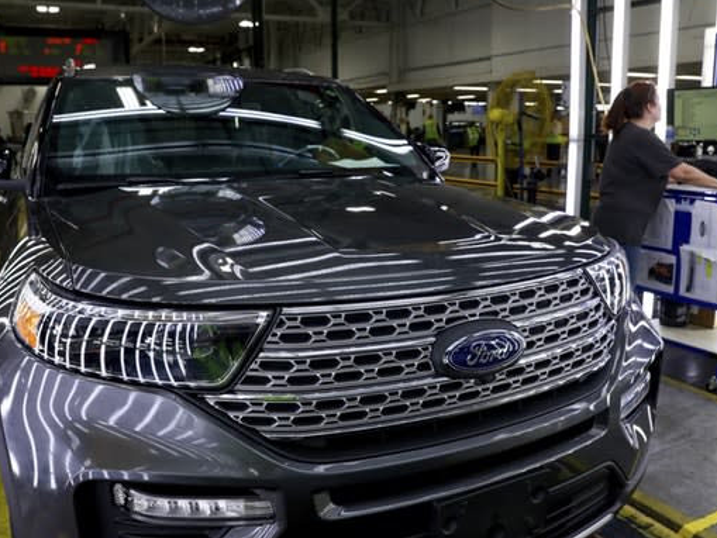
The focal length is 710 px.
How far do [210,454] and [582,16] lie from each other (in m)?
4.56

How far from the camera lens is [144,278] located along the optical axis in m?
1.41

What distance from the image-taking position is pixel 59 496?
1.31 metres

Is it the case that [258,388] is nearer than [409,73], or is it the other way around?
[258,388]

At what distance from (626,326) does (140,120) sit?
1.75 m

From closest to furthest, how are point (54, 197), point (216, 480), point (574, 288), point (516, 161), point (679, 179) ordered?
point (216, 480)
point (574, 288)
point (54, 197)
point (679, 179)
point (516, 161)

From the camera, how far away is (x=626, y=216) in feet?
12.4

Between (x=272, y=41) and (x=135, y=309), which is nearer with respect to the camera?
(x=135, y=309)

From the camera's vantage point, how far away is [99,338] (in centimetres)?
137

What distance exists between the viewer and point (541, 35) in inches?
586

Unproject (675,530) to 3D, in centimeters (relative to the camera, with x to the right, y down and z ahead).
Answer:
(107, 88, 238)

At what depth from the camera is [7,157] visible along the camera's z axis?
2.69 m

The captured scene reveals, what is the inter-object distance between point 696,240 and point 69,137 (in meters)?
3.17

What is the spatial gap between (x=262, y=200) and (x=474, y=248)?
699 mm

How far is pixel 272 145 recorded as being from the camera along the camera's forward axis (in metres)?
2.59

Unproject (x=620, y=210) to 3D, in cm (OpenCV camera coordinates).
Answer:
(142, -32, 382)

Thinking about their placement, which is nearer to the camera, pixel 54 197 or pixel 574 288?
pixel 574 288

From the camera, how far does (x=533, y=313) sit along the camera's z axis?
5.08ft

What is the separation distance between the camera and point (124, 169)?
2.35m

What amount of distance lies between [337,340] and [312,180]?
112 cm

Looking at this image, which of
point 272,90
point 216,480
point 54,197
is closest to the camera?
point 216,480

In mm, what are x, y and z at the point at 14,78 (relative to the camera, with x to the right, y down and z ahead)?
(-4291, -2384, 8982)

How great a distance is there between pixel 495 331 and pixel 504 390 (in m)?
0.16
